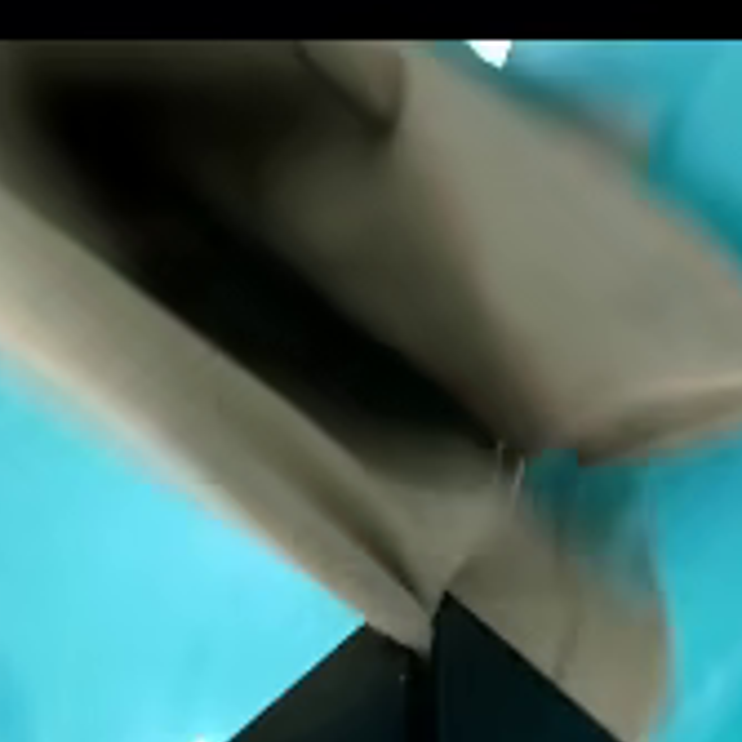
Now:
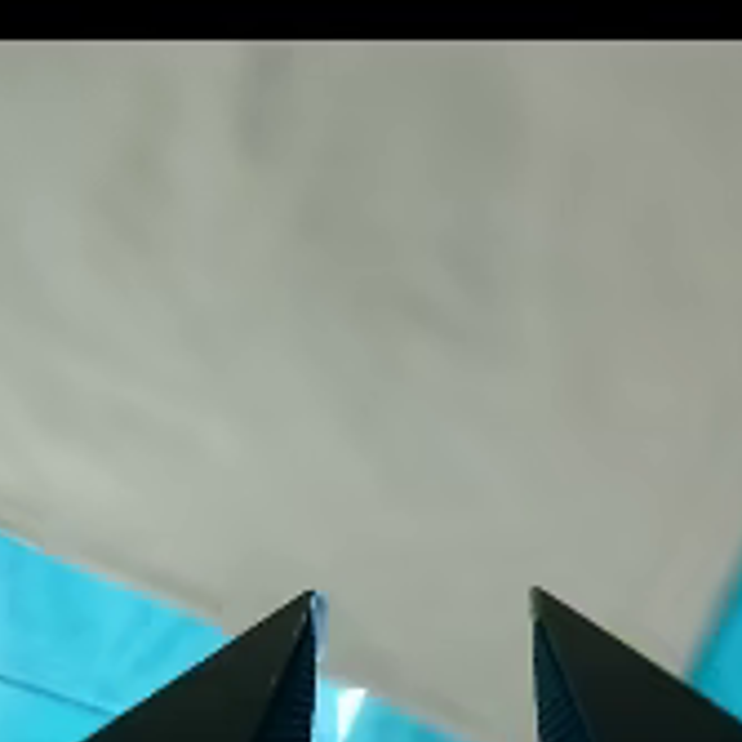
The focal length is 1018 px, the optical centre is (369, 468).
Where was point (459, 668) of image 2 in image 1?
out of view
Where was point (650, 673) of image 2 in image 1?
on the gripper
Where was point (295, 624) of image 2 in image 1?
on the gripper
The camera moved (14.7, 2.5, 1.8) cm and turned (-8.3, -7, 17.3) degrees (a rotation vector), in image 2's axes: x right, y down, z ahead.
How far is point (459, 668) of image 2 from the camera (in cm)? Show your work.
Same point in image 1: out of view, so can't triangulate
Depth: about 36.2 cm
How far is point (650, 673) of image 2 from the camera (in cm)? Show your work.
Same point in image 1: it moves with the camera, so can't triangulate
Depth: about 13.5 cm
